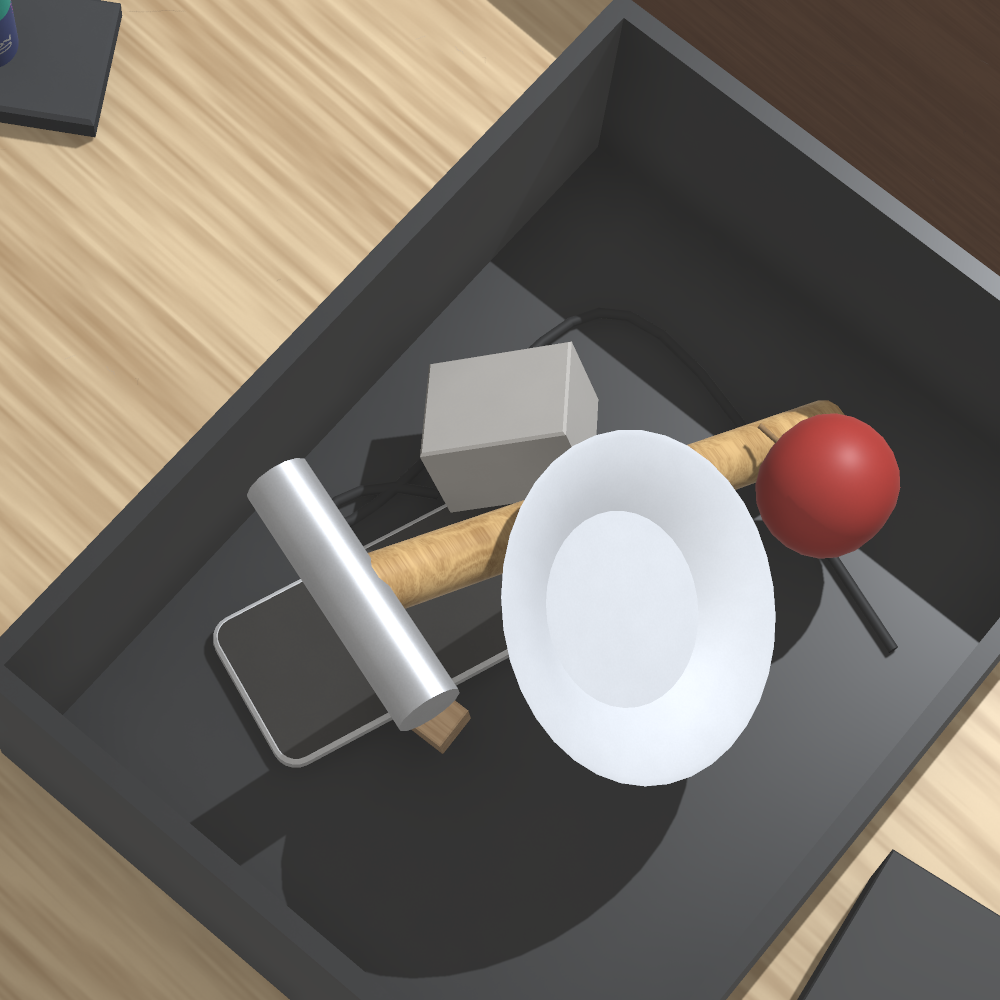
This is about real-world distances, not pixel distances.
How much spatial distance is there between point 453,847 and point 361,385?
0.209 metres

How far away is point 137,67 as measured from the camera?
133.2cm

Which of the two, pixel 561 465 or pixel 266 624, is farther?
pixel 266 624

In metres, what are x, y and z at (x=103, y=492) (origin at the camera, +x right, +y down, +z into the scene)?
(-0.174, -0.003, 1.256)

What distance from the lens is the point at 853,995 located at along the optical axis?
3.753 feet

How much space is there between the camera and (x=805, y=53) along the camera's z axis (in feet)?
6.235

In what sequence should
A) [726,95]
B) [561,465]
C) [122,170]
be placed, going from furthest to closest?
[122,170] > [726,95] > [561,465]

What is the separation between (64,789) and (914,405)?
0.418 m

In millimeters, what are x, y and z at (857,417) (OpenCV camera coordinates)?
(161, -37, 1289)

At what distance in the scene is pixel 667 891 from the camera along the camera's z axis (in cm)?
120.5

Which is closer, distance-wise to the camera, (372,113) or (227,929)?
(227,929)

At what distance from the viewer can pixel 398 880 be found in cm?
120.0

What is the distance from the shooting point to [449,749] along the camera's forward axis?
1.221 m

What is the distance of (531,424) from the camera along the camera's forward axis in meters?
1.199

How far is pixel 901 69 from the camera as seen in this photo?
182.8cm

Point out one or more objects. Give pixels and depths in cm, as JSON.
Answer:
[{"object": "plate", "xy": [638, 607], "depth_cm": 116.0}, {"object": "hammer", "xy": [428, 565], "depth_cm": 109.7}]

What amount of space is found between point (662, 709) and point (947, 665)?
0.158 m

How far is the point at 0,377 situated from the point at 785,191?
1.169ft
